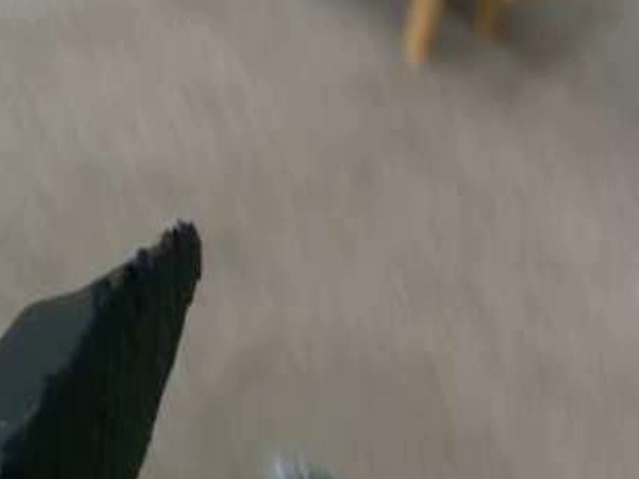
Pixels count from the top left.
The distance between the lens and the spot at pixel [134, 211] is 68.0 centimeters.
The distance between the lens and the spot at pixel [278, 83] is 85.3 centimeters.
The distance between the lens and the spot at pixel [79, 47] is 84.0 centimeters.
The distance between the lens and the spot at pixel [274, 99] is 83.0 centimeters.
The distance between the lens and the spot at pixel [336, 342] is 60.8 centimeters.
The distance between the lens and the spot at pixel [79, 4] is 90.3 centimeters.
